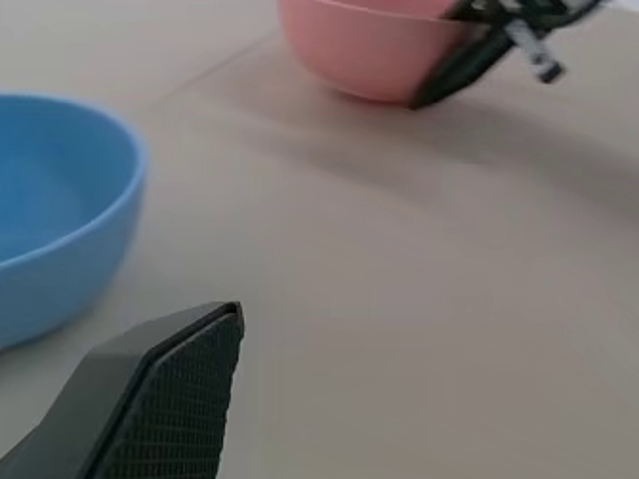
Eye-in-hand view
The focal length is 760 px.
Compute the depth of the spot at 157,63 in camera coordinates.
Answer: It's roughly 0.515 meters from the lens.
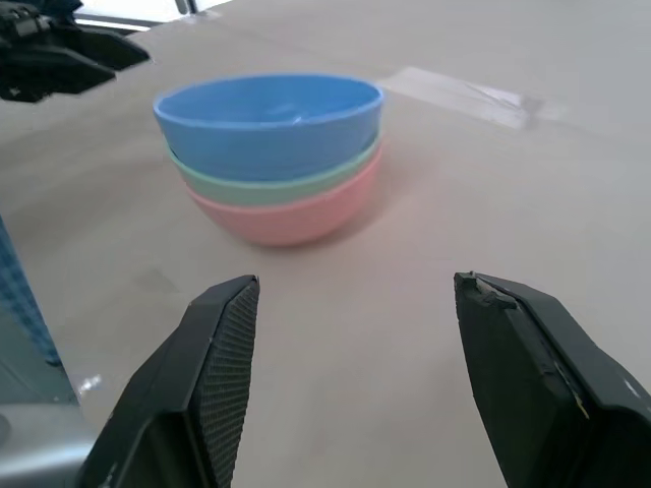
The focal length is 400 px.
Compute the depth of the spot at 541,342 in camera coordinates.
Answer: It's roughly 0.066 meters from the lens.
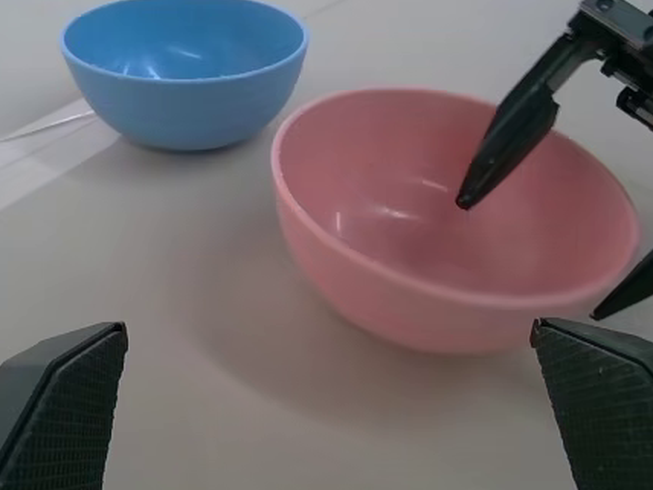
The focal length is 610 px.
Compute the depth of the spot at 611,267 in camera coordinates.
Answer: It's roughly 0.208 meters from the lens.
